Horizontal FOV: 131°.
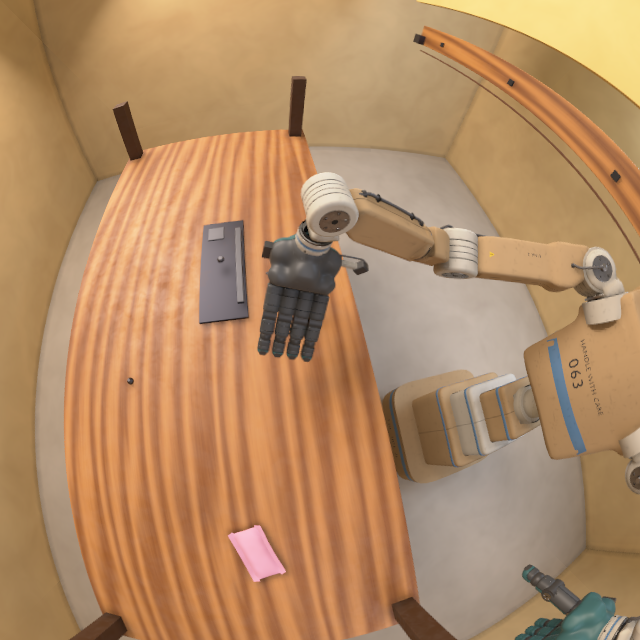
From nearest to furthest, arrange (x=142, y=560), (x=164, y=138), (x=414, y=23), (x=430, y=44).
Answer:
(x=142, y=560) → (x=430, y=44) → (x=414, y=23) → (x=164, y=138)

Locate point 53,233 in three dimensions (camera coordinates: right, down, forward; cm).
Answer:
(-207.3, -67.3, 139.0)

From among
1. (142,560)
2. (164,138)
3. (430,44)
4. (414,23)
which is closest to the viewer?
(142,560)

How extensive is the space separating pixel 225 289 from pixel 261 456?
0.424 meters

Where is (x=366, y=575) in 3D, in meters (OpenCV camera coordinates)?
(0.106, 0.585, 0.443)

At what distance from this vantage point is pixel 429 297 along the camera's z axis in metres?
1.730

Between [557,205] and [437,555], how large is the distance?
246.7 cm

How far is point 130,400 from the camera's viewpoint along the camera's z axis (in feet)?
1.817

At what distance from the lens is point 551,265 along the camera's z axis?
438mm

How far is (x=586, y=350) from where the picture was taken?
420 millimetres

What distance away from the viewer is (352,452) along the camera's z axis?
574mm

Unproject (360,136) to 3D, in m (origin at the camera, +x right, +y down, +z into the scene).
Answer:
(0.396, -1.795, 2.307)

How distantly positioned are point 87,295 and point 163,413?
1.534 feet

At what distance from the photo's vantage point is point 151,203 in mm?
825

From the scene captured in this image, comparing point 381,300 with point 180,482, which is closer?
point 180,482

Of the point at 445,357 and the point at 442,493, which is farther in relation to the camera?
the point at 445,357

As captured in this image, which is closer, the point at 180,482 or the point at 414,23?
the point at 180,482

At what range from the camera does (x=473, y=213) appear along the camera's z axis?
7.278ft

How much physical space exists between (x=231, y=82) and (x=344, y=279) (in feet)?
6.903

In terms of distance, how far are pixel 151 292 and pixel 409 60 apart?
2.607 metres

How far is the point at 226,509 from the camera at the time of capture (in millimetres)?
486

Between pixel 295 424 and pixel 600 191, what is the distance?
224.5 centimetres

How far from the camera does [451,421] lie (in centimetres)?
92.9
